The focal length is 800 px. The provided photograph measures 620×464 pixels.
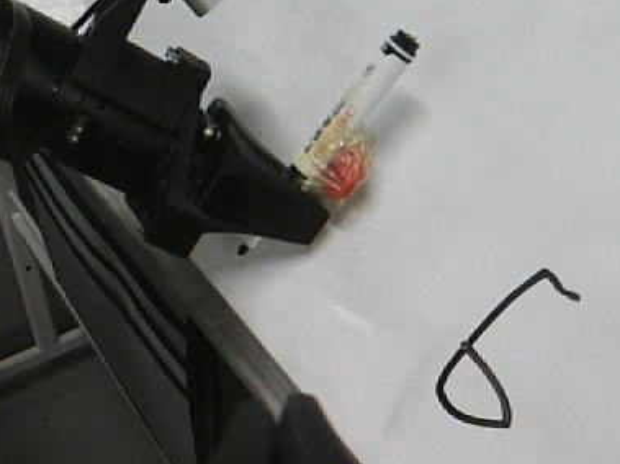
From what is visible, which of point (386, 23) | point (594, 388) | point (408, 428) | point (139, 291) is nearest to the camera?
point (594, 388)

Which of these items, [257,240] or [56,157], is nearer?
[56,157]

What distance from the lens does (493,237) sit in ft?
1.19

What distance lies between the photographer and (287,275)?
1.376 ft

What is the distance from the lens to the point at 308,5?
0.47 meters

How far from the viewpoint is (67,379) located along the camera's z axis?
152.7cm

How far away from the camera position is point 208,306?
1.438 feet

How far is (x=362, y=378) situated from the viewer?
37.9cm

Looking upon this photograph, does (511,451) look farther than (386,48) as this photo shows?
No

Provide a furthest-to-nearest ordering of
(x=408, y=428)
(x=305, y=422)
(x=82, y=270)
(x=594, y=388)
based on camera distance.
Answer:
(x=82, y=270) > (x=408, y=428) > (x=594, y=388) > (x=305, y=422)

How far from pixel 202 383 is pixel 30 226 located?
0.65 meters

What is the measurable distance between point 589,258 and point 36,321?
1301mm

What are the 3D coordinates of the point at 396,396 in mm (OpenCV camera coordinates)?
(40, 75, 367)

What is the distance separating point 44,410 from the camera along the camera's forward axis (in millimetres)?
1476

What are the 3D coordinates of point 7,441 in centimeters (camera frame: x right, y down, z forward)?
(-54.4, 37.8, 142.5)

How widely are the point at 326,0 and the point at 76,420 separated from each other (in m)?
1.19

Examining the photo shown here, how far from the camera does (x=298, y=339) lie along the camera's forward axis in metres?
0.40

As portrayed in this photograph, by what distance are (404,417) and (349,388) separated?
0.03 m

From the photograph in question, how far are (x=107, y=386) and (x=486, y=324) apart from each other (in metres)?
1.28

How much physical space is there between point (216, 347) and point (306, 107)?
141 millimetres

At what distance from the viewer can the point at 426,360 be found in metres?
0.36

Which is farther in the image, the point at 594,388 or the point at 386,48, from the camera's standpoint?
the point at 386,48

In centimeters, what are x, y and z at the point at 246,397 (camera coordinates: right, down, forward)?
(-3.2, 8.4, 40.5)
